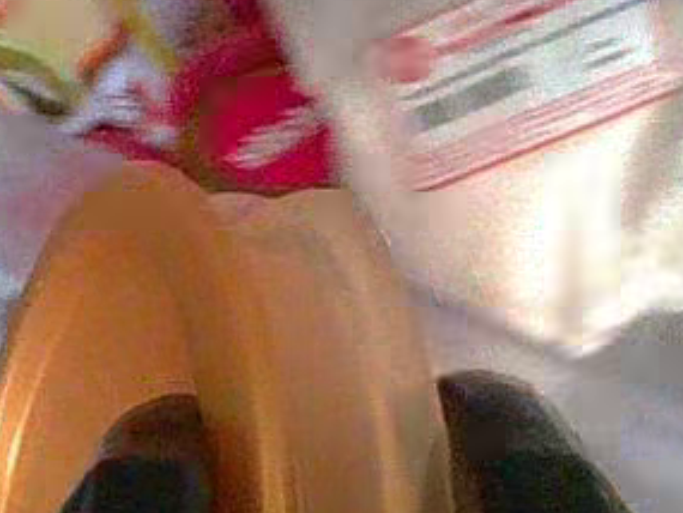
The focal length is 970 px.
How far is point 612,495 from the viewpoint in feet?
0.244

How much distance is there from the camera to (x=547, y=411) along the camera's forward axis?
3.34 inches

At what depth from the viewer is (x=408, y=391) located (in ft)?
0.274

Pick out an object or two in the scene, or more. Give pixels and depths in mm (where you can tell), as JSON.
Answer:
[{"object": "white bag", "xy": [597, 128]}, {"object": "orange lidded tub", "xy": [238, 463], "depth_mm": 76}]

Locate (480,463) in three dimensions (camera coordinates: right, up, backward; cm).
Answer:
(1.1, -1.6, -7.5)

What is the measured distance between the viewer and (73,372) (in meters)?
0.168

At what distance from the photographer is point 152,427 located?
0.081 m

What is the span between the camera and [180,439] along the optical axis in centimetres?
7.9

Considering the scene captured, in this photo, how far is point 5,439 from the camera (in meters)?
0.181

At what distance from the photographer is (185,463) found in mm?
75

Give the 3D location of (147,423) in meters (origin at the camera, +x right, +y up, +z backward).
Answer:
(-0.017, -0.015, -0.082)
